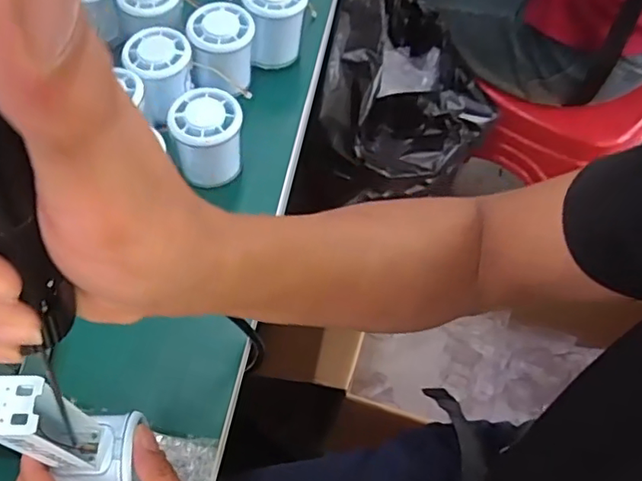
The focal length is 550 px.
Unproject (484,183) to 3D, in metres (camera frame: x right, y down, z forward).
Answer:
(0.400, -0.129, 1.507)

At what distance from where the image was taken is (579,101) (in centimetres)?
89.3

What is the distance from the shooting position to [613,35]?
31.72 inches

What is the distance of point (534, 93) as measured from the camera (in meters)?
0.902

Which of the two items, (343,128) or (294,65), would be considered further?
(343,128)

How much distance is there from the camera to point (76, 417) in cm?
29.2

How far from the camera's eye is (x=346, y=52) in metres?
0.685

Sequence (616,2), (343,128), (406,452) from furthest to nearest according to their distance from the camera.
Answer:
1. (616,2)
2. (343,128)
3. (406,452)

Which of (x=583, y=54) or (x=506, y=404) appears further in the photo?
(x=506, y=404)

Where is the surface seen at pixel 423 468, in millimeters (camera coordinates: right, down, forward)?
(89, 202, 475)

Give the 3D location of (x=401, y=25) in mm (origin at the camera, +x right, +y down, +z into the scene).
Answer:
(117, -331, 963)

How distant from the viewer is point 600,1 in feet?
2.607

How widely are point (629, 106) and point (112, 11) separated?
0.773 metres

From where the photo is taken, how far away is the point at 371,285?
0.899ft

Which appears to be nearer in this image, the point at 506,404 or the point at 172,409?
the point at 172,409

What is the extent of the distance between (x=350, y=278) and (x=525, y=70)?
0.722m

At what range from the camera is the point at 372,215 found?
0.965 feet

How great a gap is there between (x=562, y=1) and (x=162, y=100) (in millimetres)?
587

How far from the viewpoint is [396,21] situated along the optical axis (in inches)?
38.10

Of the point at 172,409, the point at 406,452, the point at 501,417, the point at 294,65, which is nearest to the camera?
the point at 172,409

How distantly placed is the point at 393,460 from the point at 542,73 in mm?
622

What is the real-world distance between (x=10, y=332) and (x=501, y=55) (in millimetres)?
868

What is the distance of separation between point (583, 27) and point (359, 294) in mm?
689
